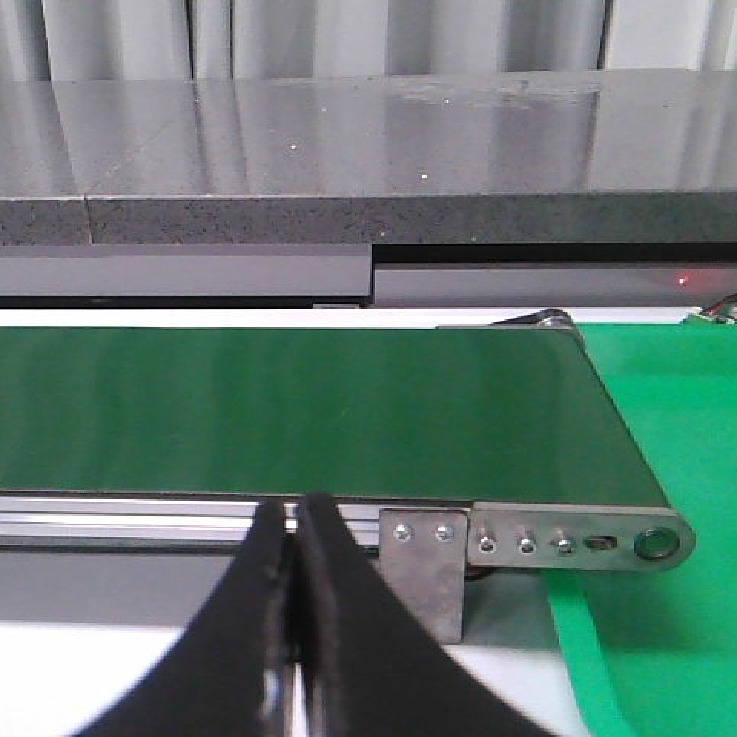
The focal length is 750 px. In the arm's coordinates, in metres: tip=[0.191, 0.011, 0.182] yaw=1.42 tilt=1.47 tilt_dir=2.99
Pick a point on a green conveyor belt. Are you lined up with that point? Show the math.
Green conveyor belt: pixel (677, 651)
Where the gripper would land if it went straight down: below the picture
Gap right in the picture ≈ 0.149 m
Gap up in the picture ≈ 0.130 m
Picture right, in the arm's axes = (cos(yaw), sin(yaw)) = (cos(1.42), sin(1.42)) = (0.150, 0.989)
Picture up, in the arm's axes = (-sin(yaw), cos(yaw)) = (-0.989, 0.150)
Move = gap right × picture right + gap up × picture up = 0.149 × (0.150, 0.989) + 0.130 × (-0.989, 0.150) = (-0.106, 0.167) m
Goal = tip + move = (0.191, 0.011) + (-0.106, 0.167) = (0.085, 0.178) m
Length of the move = √((-0.106)² + 0.167²) = 0.198 m
Lined up (within 0.02 m)? 0.198 ≥ 0.02, so no
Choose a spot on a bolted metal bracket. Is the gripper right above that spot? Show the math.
Bolted metal bracket: pixel (421, 541)
Where the gripper would land if it went straight down: below the picture
Gap right in the picture ≈ 0.046 m
Gap up in the picture ≈ 0.139 m
Picture right, in the arm's axes = (cos(yaw), sin(yaw)) = (cos(1.42), sin(1.42)) = (0.150, 0.989)
Picture up, in the arm's axes = (-sin(yaw), cos(yaw)) = (-0.989, 0.150)
Move = gap right × picture right + gap up × picture up = 0.046 × (0.150, 0.989) + 0.139 × (-0.989, 0.150) = (-0.131, 0.066) m
Goal = tip + move = (0.191, 0.011) + (-0.131, 0.066) = (0.060, 0.077) m
Length of the move = √((-0.131)² + 0.066²) = 0.147 m
Lined up (within 0.02 m)? 0.147 ≥ 0.02, so no
